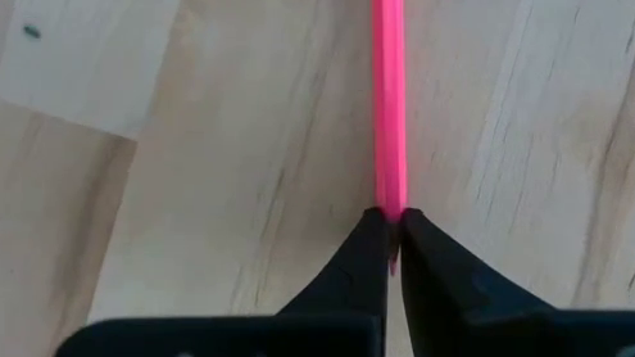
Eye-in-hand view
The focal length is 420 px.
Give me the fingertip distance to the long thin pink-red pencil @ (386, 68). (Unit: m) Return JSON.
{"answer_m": 0.045}
